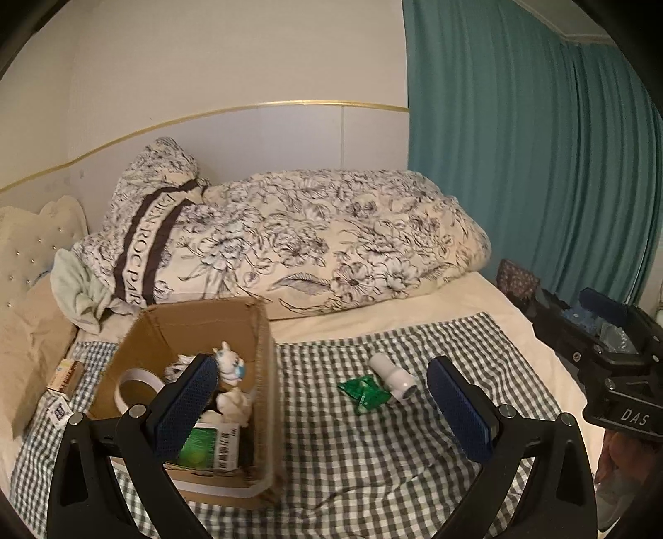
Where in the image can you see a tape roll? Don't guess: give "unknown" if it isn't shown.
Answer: (133, 384)
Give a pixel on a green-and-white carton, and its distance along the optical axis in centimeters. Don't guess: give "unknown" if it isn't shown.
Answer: (207, 452), 22 centimeters
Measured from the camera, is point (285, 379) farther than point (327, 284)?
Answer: No
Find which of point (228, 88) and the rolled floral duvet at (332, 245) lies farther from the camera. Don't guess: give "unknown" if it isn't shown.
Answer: Point (228, 88)
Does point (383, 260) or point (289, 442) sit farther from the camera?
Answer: Point (383, 260)
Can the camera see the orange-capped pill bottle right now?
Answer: No
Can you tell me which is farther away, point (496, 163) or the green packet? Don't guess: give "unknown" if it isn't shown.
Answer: Point (496, 163)
